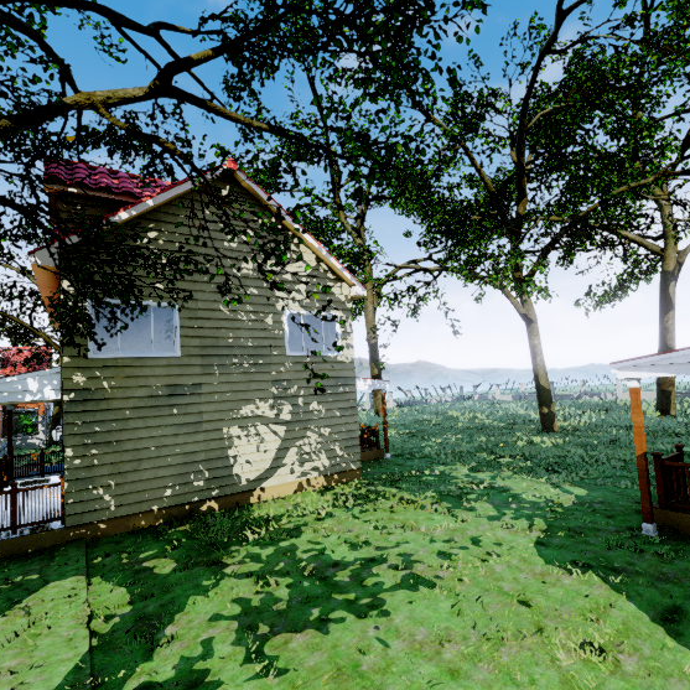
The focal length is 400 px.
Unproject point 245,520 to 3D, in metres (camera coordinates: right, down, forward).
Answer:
(-2.39, 4.23, 9.31)

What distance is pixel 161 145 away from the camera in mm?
4693

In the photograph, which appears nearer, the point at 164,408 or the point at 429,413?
the point at 164,408

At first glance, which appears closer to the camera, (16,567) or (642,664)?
(642,664)

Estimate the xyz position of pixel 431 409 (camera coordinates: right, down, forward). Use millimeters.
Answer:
(8526, 6419, 38942)

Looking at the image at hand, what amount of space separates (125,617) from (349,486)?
7394mm

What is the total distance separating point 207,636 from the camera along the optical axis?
486cm

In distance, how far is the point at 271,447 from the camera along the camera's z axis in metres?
11.3

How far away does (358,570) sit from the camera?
642cm

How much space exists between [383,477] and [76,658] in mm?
9519

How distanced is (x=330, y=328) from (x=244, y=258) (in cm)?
709

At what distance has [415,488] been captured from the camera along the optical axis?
36.4 ft

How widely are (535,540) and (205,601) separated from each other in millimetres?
5803

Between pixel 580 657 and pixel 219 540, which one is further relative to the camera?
pixel 219 540

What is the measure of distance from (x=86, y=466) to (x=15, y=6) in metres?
13.5

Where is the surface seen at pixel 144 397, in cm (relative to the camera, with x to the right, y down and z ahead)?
(-493, 129, 963)

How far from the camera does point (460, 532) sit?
25.7ft

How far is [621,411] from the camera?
25916 mm

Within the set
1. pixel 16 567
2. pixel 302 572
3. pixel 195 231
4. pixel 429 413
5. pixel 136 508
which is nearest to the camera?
pixel 302 572

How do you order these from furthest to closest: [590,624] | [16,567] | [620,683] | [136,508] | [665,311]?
[665,311], [136,508], [16,567], [590,624], [620,683]

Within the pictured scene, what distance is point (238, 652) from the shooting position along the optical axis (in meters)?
4.51

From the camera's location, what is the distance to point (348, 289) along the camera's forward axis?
44.4ft

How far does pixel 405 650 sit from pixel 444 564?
2.30m
